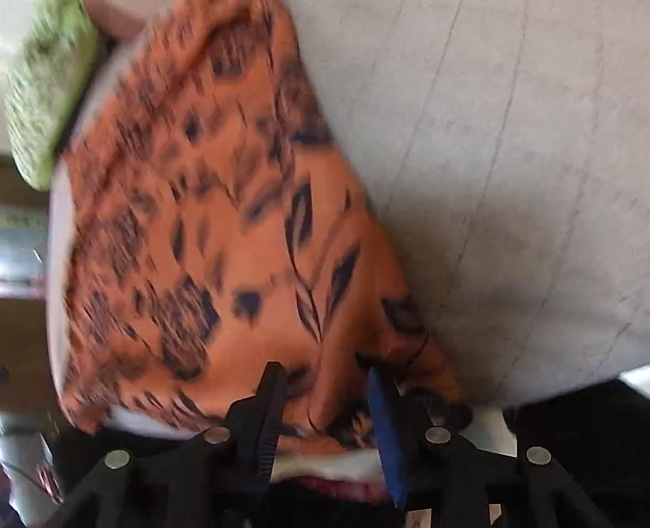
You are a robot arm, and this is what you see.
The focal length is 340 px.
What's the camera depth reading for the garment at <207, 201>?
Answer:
19.7 cm or so.
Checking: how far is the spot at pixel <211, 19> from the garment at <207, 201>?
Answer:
It's about 17.0 cm.
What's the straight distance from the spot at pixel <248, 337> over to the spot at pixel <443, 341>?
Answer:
Estimated: 9.2 cm.
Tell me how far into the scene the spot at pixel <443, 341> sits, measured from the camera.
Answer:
It's roughly 12.6 cm from the lens.
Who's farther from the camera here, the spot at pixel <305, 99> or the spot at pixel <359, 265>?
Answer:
Probably the spot at pixel <305, 99>.
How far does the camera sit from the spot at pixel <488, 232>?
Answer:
Maybe 11.1 cm.
